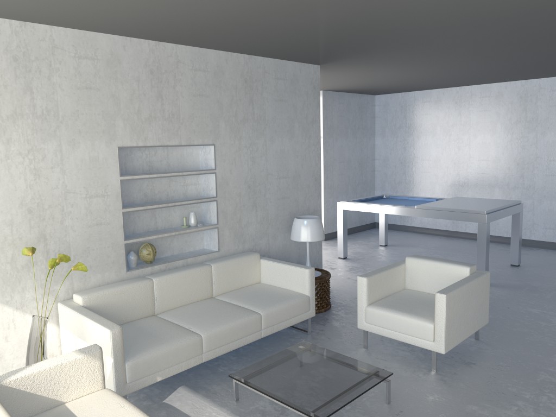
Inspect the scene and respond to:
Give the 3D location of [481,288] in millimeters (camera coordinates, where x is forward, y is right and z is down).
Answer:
(3794, 1607, 627)

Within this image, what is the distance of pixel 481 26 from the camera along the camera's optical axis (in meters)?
3.62

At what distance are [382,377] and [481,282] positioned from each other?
1305mm

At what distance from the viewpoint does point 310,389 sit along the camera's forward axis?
291 centimetres

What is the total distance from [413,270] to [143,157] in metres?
2.51

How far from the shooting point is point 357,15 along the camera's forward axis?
3215 mm

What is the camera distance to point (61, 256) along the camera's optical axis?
10.2 feet

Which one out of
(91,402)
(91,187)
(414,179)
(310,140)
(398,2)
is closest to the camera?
(91,402)

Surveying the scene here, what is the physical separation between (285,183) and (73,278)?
7.58ft

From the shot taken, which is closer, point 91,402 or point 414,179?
point 91,402

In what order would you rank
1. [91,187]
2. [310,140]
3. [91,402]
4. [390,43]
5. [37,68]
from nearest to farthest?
[91,402] → [37,68] → [91,187] → [390,43] → [310,140]

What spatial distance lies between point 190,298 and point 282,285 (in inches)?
33.7

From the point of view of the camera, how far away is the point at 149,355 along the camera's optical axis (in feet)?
10.0

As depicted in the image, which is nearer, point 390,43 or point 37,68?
point 37,68

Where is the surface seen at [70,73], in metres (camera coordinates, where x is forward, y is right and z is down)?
(3.39, -1.46, -0.95)

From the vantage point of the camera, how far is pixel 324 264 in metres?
6.60

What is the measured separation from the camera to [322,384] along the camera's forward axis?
9.72ft

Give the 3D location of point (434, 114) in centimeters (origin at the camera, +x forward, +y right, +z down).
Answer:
(817, 266, -160)

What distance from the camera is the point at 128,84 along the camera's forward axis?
3.70 meters

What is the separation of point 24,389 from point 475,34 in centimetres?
396

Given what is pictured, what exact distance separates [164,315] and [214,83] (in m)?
2.04

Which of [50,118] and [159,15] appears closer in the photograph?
[159,15]

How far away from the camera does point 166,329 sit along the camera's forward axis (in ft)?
11.2
